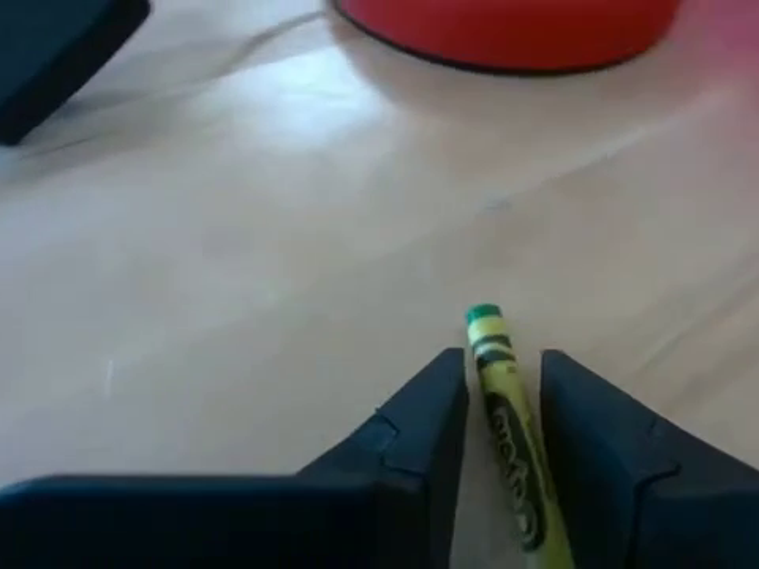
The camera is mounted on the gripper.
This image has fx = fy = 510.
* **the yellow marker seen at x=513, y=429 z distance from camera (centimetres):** 9.0
